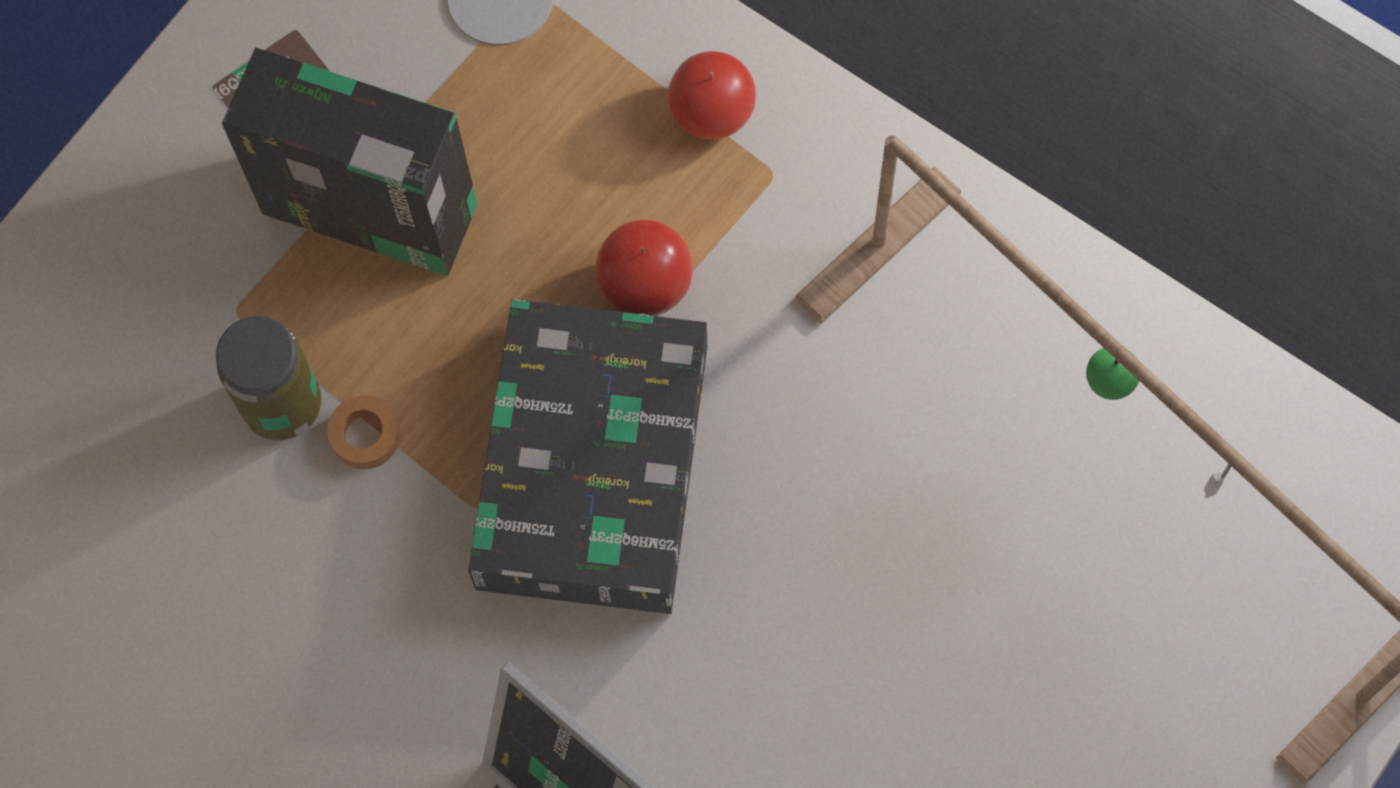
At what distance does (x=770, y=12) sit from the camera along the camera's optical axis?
2.757 meters

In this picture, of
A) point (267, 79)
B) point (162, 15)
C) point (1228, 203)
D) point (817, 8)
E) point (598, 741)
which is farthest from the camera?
point (162, 15)

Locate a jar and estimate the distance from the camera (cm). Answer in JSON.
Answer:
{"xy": [268, 378], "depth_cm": 206.0}

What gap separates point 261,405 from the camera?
2083 millimetres

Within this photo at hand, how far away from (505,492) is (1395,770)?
108.6 centimetres

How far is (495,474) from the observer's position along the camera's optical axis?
6.894ft

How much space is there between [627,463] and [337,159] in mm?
319

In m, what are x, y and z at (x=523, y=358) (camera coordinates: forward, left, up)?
(2.130, 0.137, 0.028)

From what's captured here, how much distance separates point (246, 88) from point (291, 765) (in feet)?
1.694

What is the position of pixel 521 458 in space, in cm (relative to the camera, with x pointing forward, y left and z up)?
(210.5, 13.7, -5.0)

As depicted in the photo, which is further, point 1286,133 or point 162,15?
point 162,15

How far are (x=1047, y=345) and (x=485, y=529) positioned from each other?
0.475 m

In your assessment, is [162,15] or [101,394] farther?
[162,15]

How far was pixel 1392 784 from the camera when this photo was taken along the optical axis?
8.908 feet

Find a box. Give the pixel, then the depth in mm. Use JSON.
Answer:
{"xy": [352, 160], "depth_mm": 2047}

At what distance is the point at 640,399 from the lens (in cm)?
211.8

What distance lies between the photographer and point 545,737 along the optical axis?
6.411ft

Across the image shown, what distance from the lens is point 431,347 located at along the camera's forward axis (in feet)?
7.214

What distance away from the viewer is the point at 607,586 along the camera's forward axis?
6.801ft
